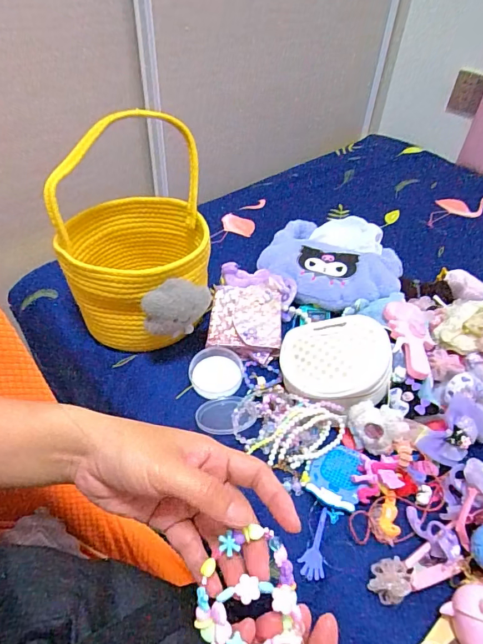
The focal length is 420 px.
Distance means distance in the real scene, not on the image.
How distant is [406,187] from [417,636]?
0.95 meters

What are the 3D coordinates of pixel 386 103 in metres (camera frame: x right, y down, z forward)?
(0.439, -0.663, 1.277)

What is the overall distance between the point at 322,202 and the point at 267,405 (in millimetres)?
639

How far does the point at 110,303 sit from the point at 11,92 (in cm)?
45.6

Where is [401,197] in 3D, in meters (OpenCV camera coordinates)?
(0.403, -0.313, 1.057)

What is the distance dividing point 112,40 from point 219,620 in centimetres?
96.0

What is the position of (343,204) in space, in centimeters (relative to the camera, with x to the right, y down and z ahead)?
(25.3, -29.1, 104.4)

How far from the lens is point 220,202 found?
41.77 inches

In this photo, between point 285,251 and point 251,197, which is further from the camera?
point 251,197

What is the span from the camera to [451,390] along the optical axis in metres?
0.56

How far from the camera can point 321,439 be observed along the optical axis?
22.36 inches

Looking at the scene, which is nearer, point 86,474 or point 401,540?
point 86,474

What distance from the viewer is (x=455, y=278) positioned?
0.76m

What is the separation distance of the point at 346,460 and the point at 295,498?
3.37 inches

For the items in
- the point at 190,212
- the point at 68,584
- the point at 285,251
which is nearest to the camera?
the point at 68,584

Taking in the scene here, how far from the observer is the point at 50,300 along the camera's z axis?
0.78 m

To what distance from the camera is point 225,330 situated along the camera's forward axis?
673 mm

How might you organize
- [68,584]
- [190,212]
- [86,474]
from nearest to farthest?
[86,474]
[68,584]
[190,212]

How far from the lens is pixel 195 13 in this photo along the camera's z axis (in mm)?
834

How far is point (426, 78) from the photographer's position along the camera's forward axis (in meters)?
1.20

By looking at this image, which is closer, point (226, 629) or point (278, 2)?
point (226, 629)

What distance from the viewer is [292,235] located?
2.840ft

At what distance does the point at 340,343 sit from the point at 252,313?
0.16 m
